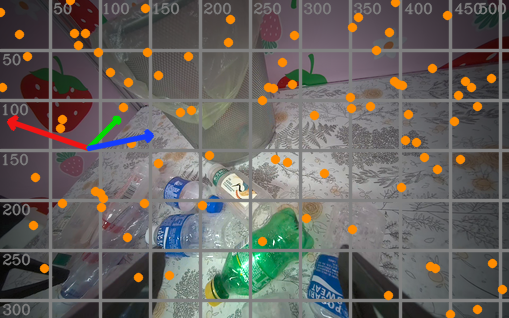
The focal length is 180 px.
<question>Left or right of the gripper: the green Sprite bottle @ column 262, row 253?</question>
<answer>right</answer>
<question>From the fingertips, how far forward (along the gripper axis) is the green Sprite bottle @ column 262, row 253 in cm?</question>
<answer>8.6 cm</answer>
